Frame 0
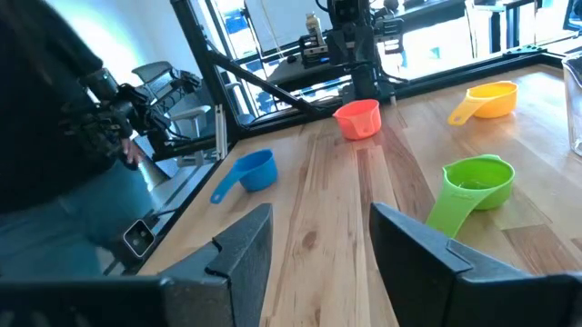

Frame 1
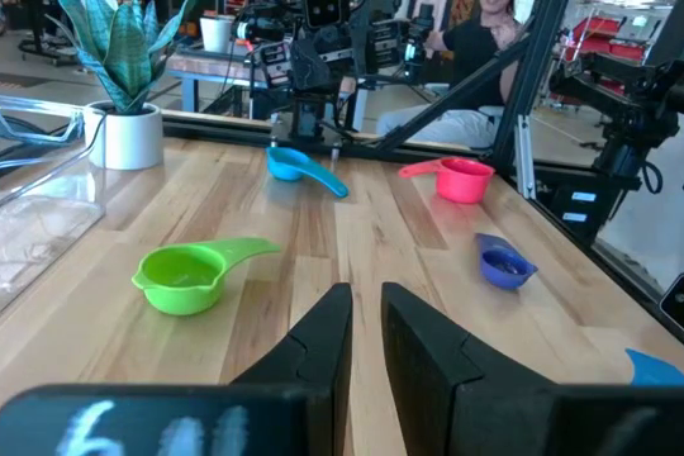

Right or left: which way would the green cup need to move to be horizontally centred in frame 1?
right
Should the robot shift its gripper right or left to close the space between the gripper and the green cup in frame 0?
right
